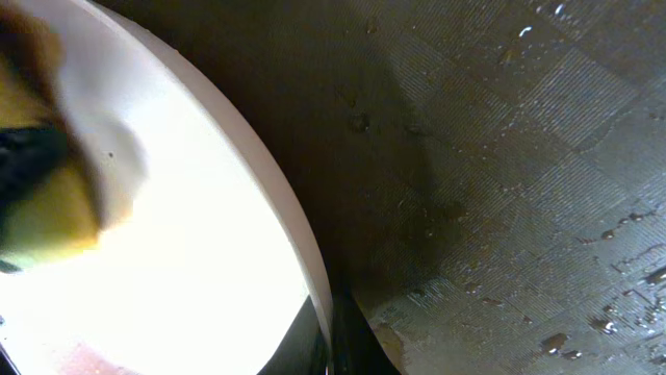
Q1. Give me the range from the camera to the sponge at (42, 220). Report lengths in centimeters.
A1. 12 cm

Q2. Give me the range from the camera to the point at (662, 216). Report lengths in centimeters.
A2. 6 cm

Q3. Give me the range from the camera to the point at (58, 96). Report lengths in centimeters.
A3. 11 cm

